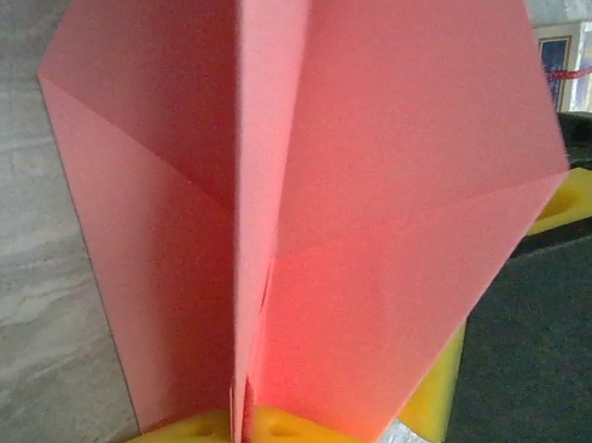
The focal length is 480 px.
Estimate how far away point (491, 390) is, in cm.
8.3
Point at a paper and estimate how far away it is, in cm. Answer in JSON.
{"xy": [306, 165], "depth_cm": 7.4}
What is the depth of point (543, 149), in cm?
6.8
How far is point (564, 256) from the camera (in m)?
0.07
